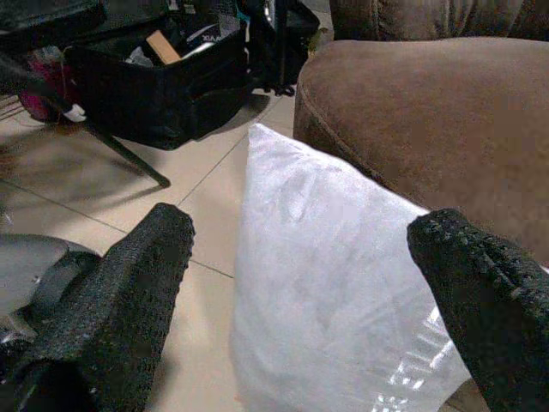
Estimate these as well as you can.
In this image, the depth of the pillow at column 334, row 293 is roughly 236 millimeters.
The range from the camera to the surface at column 414, row 145 is 290 millimeters.
Comparing the surface at column 415, row 30 and the surface at column 522, row 95, the more distant object is the surface at column 415, row 30.
The surface at column 500, row 384 appears at a camera distance of 70 millimeters.
Checking the surface at column 281, row 38 against the surface at column 256, row 196, the farther from the camera turns out to be the surface at column 281, row 38.
As far as I can tell, the surface at column 346, row 379 is 245 millimeters from the camera.
The Euclidean distance from the pillow at column 334, row 293 to the surface at column 281, row 38 measures 977 millimeters.
